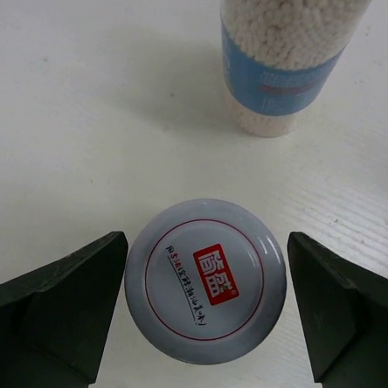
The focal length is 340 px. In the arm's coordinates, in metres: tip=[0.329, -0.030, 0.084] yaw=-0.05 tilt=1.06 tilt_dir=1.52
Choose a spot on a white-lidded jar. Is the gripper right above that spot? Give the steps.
White-lidded jar: at (204, 289)
Spot straight below the gripper: (205, 240)
Error right in the image: about 0.000 m
Error up in the image: about -0.019 m
Image right, in the arm's axes = (cos(yaw), sin(yaw)) = (cos(-0.05), sin(-0.05)) = (0.999, -0.050)
Image up, in the arm's axes = (-sin(yaw), cos(yaw)) = (0.050, 0.999)
Move = error right * image right + error up * image up = 0.000 * (0.999, -0.050) + (-0.019) * (0.050, 0.999) = (-0.001, -0.019) m
Goal = tip + move = (0.329, -0.030) + (-0.001, -0.019) = (0.328, -0.049) m
Length of the move = sqrt((-0.001)^2 + (-0.019)^2) = 0.019 m
Lined up (within 0.02 m)? 0.019 < 0.02, so yes
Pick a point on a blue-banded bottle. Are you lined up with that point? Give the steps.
Blue-banded bottle: at (288, 61)
Spot straight below the gripper: (205, 240)
Error right in the image: about 0.035 m
Error up in the image: about 0.071 m
Image right, in the arm's axes = (cos(yaw), sin(yaw)) = (cos(-0.05), sin(-0.05)) = (0.999, -0.050)
Image up, in the arm's axes = (-sin(yaw), cos(yaw)) = (0.050, 0.999)
Move = error right * image right + error up * image up = 0.035 * (0.999, -0.050) + 0.071 * (0.050, 0.999) = (0.039, 0.069) m
Goal = tip + move = (0.329, -0.030) + (0.039, 0.069) = (0.368, 0.039) m
Length of the move = sqrt(0.039^2 + 0.069^2) = 0.079 m
Lined up (within 0.02 m)? 0.079 >= 0.02, so no
